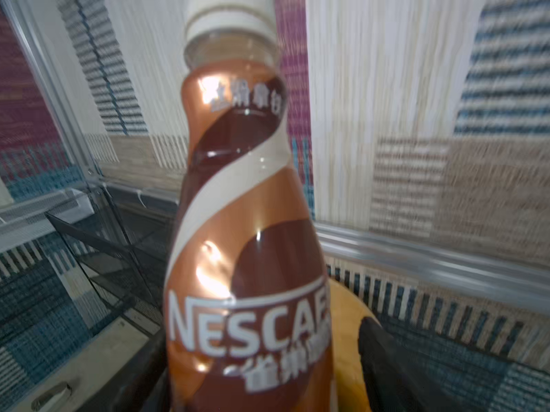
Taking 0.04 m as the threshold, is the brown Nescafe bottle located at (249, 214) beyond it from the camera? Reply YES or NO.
YES.
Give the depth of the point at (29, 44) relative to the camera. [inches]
19.1 in from the camera.
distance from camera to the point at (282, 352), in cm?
I'd estimate 6.3 cm.
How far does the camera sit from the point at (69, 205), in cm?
About 52.4 cm from the camera.
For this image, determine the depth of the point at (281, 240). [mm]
Approximately 67 mm.
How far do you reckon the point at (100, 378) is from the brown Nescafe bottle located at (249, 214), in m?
Just about 0.751 m.
